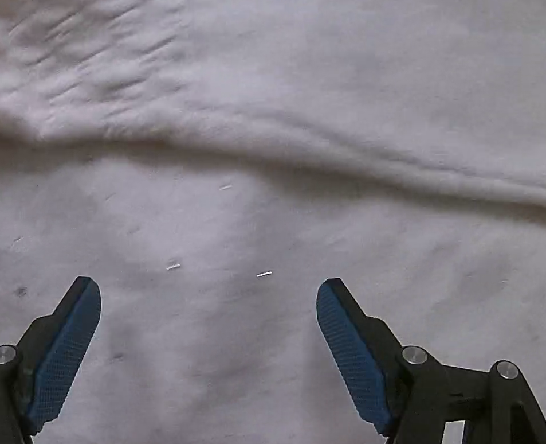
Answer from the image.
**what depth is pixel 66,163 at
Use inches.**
Along the camera's viewing axis, pixel 66,163 is 5.0 inches out.

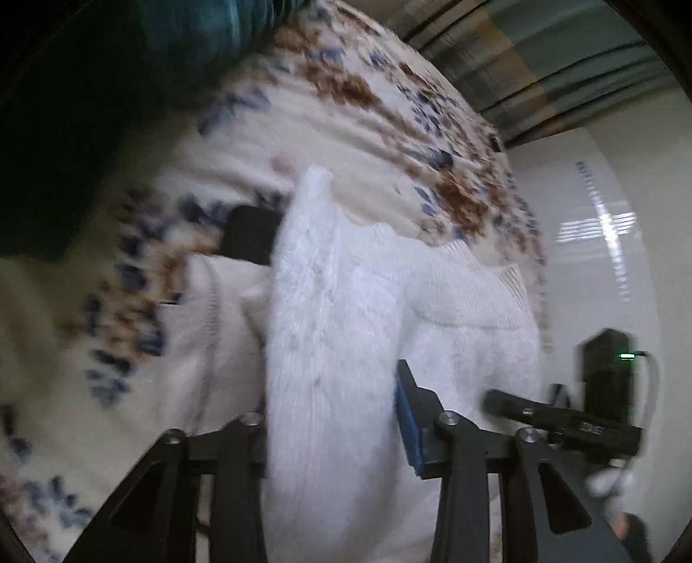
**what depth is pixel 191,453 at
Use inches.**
Along the camera's viewing axis, pixel 191,453 is 2.4 inches out.

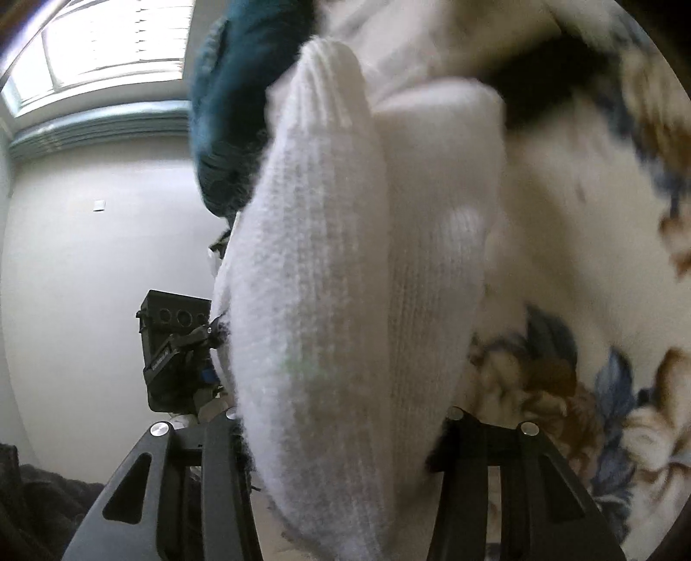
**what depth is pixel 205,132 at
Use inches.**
Along the camera's viewing axis, pixel 205,132 is 17.7 inches out.

